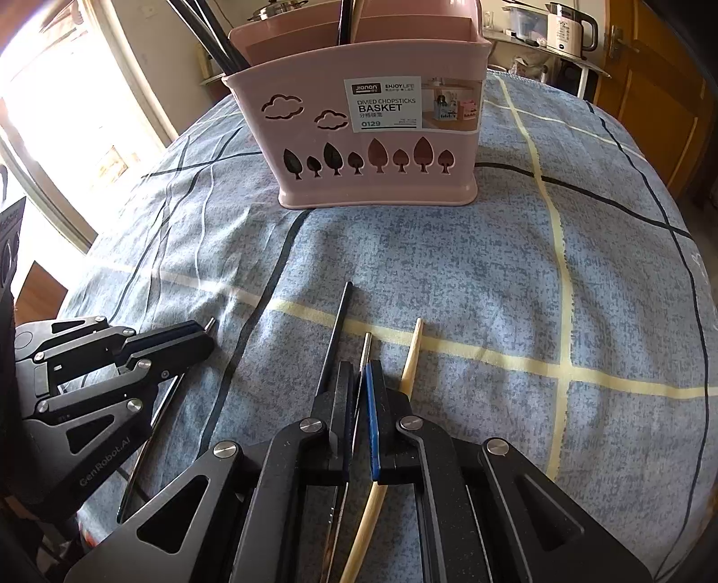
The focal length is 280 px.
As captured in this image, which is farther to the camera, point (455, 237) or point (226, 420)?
point (455, 237)

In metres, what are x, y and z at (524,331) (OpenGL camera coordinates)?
(0.083, -0.015, -0.118)

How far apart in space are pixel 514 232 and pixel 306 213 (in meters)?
0.138

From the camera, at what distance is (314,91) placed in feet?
0.370

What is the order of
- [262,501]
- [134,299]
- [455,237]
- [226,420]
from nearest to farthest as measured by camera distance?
[262,501]
[226,420]
[455,237]
[134,299]

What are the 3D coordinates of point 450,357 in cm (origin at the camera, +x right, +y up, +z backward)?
(4.3, -2.6, -12.1)

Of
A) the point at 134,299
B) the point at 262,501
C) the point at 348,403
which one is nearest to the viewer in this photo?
the point at 262,501

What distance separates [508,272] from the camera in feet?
0.444

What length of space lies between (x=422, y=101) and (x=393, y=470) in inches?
6.25

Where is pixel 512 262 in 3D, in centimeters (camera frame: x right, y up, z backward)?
(8.7, 2.2, -13.8)

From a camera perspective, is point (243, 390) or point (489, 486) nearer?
point (489, 486)

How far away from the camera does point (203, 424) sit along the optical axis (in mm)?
125

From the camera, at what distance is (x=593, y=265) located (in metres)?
0.124

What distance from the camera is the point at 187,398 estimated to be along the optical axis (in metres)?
0.133

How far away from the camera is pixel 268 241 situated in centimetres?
17.6

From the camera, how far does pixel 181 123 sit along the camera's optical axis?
0.953 m

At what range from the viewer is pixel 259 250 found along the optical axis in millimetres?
175

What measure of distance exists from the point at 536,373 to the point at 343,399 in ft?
0.299

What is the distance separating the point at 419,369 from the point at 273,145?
156mm

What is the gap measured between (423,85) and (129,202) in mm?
412

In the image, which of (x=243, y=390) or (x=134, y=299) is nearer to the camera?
(x=243, y=390)

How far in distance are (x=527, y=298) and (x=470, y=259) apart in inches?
1.52

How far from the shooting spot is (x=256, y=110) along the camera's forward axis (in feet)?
0.407
